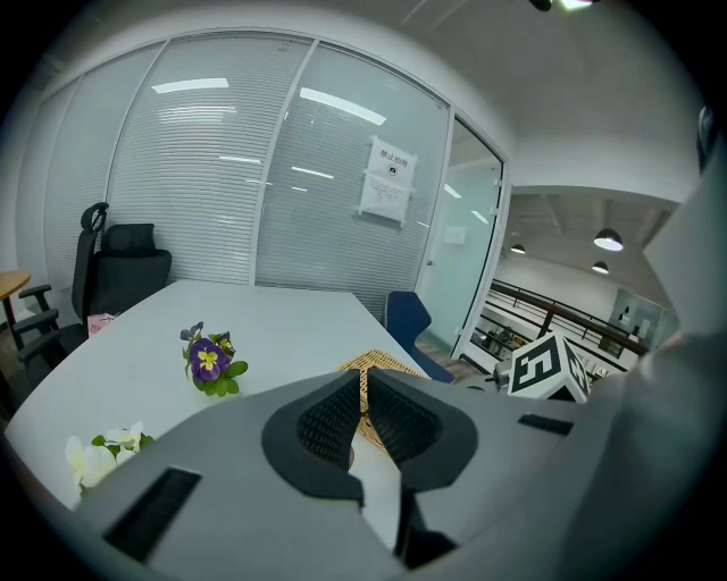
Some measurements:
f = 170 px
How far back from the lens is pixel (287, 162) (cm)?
74.2 centimetres from the camera.

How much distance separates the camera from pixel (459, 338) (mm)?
1807 millimetres or so.

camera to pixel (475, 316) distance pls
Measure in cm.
Depth: 171.2 centimetres.

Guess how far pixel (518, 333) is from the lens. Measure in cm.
I'd estimate 155.3 centimetres.

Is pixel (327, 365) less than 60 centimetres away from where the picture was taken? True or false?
true

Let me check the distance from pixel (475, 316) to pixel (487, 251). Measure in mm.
They're about 731 millimetres apart.

